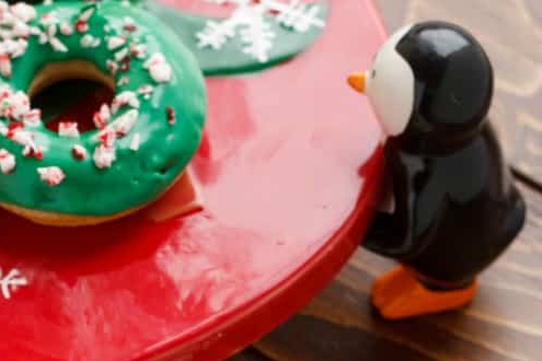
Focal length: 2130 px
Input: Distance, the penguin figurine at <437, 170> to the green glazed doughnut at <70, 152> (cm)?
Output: About 11.3 centimetres.
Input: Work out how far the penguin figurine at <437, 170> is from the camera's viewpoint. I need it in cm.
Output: About 65.1 centimetres.
